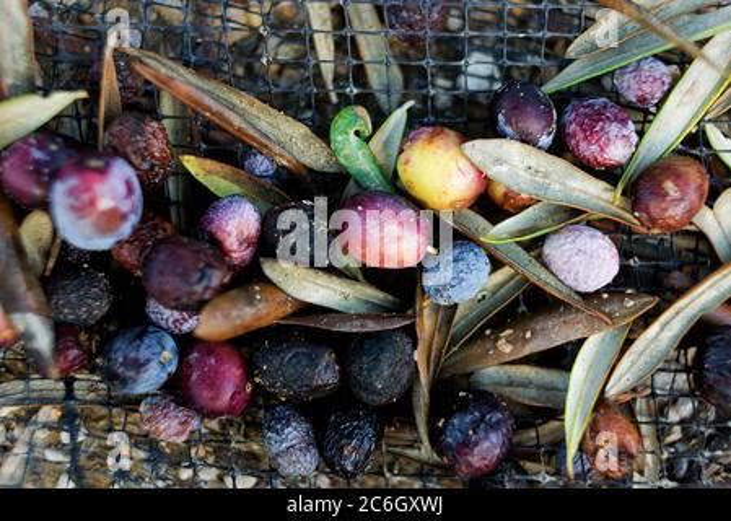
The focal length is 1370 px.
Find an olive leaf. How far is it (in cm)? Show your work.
Location: (240, 114)
Edges: (124, 49), (339, 170)
Apparent size = sqrt((339 - 124)^2 + (170 - 49)^2) = 247 px
Real size: about 5.9 cm
Distance = focal length * real size / apparent size = 1370 * 5.9 / 247 = 32.7 cm
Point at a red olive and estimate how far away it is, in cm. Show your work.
Location: (669, 194)
Edges: (642, 223), (699, 163)
Apparent size = sqrt((699 - 642)^2 + (223 - 163)^2) = 83 px
Real size: about 1.9 cm
Distance = focal length * real size / apparent size = 1370 * 1.9 / 83 = 31.4 cm
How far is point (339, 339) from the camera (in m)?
0.328
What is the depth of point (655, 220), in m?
0.322
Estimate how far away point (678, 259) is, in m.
0.354
